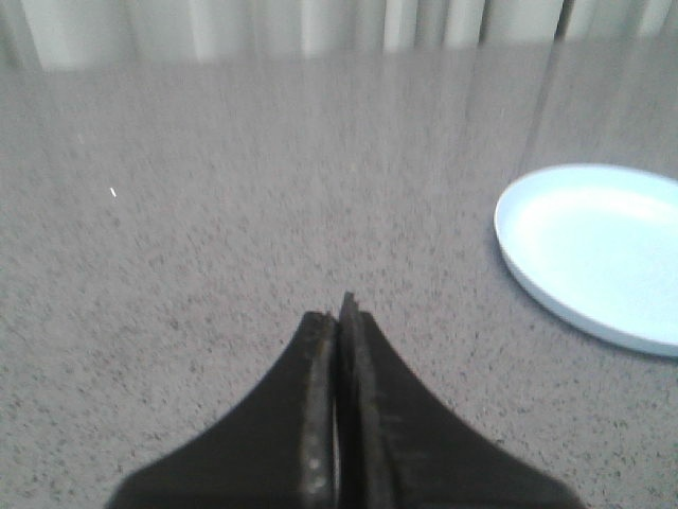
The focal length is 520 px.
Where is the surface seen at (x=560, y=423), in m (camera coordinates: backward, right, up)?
(-0.264, 0.111, -0.097)

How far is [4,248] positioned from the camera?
1.210ft

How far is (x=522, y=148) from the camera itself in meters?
0.491

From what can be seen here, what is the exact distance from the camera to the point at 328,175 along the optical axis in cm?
45.1

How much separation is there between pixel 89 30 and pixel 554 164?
1.778 feet

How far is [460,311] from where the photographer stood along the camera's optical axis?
324 millimetres

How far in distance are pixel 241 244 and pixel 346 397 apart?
28.4 centimetres

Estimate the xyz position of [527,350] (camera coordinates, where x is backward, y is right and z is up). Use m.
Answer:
(-0.300, 0.108, -0.069)

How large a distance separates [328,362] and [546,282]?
0.915 ft

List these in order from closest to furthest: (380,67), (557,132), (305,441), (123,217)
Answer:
(305,441)
(123,217)
(557,132)
(380,67)

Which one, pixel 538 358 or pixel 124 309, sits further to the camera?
pixel 124 309

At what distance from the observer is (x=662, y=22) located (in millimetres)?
761

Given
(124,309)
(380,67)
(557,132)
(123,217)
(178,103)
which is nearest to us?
(124,309)

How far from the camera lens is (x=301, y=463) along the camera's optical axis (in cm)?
6.2

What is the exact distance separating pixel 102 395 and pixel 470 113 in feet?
1.428

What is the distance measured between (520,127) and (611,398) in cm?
31.8

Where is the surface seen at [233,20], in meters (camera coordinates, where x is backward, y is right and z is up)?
(-0.651, -0.132, 0.262)

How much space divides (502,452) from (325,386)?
0.100ft

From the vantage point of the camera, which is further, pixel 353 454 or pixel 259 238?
pixel 259 238

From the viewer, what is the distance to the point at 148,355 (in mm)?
294

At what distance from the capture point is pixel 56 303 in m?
0.326

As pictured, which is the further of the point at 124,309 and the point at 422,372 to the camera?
the point at 124,309

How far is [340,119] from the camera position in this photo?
1.768ft
